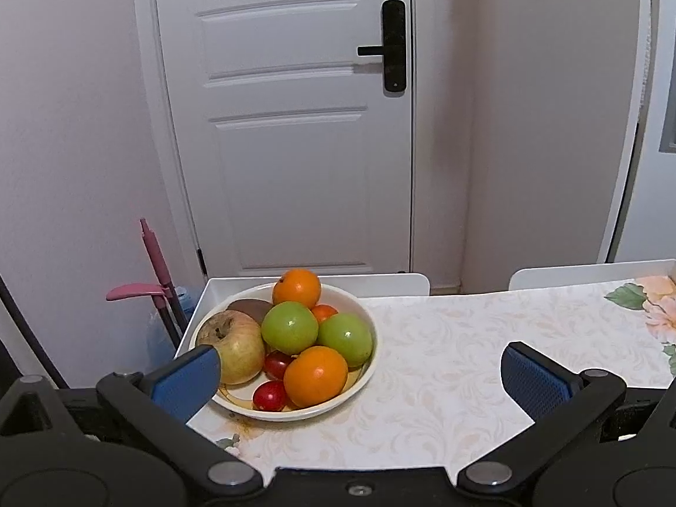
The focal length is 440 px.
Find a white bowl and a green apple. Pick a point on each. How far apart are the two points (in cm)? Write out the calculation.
White bowl: pixel (332, 295), depth ~ 50.9 cm
Green apple: pixel (345, 332), depth ~ 42.0 cm
Difference across the image ~ 3.2 cm
Depth difference = 50.9 - 42.0 = 8.9 cm
Distance = sqrt(difference across the image**2 + depth difference**2) = sqrt(3.2**2 + 8.9**2) = 9.5 cm
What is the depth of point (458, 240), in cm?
153.0
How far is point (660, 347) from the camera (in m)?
0.434
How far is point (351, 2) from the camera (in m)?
1.110
